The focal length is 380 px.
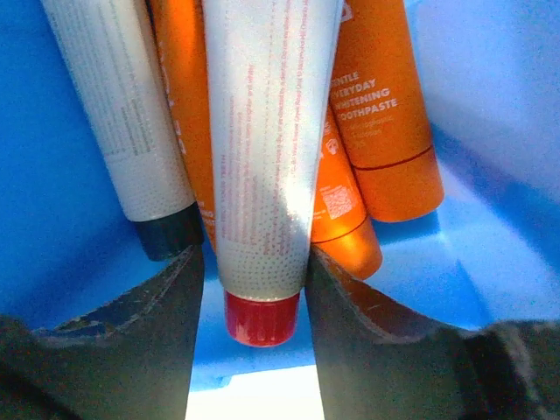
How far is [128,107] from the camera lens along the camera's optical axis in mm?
134

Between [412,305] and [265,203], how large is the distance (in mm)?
73

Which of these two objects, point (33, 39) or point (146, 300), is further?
point (33, 39)

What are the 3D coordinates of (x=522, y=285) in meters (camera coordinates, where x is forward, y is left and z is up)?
(0.092, -0.057, -0.018)

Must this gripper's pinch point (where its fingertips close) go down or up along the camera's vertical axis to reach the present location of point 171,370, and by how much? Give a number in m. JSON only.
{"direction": "down", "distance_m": 0.022}

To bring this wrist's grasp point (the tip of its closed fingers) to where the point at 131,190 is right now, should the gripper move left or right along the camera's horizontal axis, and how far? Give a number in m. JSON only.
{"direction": "left", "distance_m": 0.047}

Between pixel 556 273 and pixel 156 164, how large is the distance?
12.3 centimetres

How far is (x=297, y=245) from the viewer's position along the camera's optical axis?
0.118 metres

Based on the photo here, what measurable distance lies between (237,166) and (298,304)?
0.063m

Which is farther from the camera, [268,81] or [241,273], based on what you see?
[241,273]

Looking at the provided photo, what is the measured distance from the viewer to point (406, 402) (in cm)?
5.7

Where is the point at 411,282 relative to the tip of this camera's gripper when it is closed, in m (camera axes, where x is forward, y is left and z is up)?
(0.004, -0.063, -0.011)

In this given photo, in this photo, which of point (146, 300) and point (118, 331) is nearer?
point (118, 331)

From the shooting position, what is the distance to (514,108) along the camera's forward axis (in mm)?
71

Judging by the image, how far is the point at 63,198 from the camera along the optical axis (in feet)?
0.414

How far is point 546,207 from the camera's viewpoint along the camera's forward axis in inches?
2.75

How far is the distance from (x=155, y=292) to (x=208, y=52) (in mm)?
67

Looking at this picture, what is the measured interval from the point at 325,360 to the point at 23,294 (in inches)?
3.54

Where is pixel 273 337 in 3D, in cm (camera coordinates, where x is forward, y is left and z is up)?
(12.9, 0.3, -4.4)

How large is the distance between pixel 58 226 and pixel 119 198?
0.101 feet

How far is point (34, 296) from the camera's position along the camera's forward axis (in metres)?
0.108

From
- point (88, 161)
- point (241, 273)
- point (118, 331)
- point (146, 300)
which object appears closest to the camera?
point (118, 331)

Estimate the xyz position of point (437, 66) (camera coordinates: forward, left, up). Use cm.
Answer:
(11.0, -4.4, 4.1)

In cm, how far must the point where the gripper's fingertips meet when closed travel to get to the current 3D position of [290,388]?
11.1

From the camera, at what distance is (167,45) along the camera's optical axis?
12.4 cm

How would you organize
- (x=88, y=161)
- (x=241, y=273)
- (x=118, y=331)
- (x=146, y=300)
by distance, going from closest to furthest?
1. (x=118, y=331)
2. (x=146, y=300)
3. (x=241, y=273)
4. (x=88, y=161)

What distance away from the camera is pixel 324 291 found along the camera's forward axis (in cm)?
10.8
